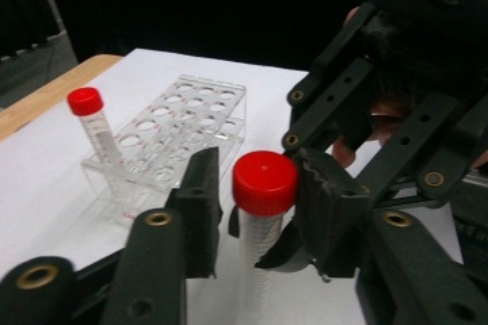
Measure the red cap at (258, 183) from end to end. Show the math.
Actual span ≈ 1.9 cm
Edges: (233, 183), (296, 183)
Apparent span = 296 − 233 = 63 px
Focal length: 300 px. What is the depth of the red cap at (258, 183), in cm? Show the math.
Distance = focal length × actual span / apparent span = 300 × 1.9 / 63 = 9.0 cm
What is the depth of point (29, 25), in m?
1.991
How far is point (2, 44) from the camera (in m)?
1.869
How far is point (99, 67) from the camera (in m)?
0.548
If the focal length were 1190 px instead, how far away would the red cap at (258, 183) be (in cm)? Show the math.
Distance = focal length × actual span / apparent span = 1190 × 1.9 / 63 = 35.9 cm
